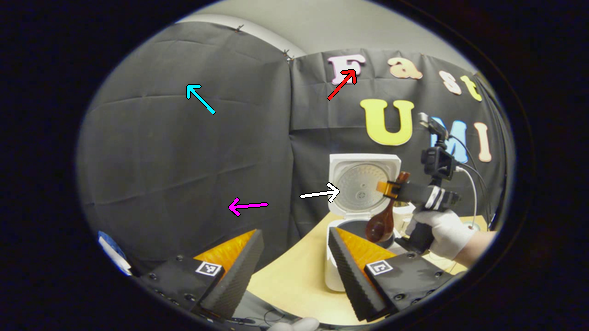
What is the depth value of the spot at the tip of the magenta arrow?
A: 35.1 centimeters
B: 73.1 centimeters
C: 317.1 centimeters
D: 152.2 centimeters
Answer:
B
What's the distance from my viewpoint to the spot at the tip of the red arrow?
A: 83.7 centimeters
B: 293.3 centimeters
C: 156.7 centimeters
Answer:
A
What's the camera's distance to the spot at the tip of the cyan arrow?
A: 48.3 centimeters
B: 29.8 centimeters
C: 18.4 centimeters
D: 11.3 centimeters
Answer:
A
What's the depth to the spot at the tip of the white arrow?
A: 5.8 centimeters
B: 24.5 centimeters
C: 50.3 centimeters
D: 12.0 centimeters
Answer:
C
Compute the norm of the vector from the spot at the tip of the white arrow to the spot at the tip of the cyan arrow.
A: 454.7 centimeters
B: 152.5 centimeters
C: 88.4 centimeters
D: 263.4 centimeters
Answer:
C
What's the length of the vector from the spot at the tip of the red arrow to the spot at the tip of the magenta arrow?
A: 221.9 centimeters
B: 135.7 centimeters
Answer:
B
